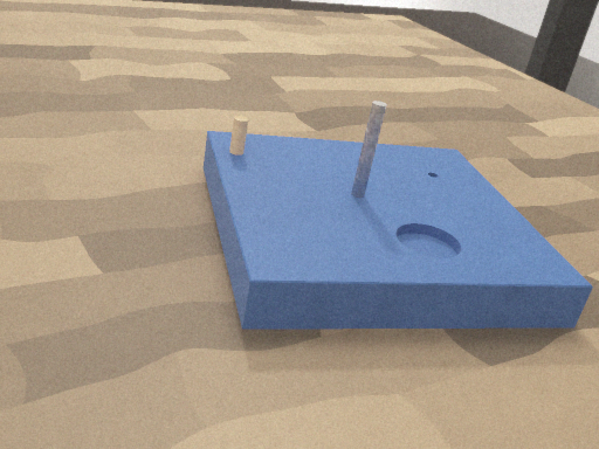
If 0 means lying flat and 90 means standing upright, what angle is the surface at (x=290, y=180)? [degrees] ~0°
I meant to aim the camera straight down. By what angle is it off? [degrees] ~62°
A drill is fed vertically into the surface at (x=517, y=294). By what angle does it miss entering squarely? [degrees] ~90°
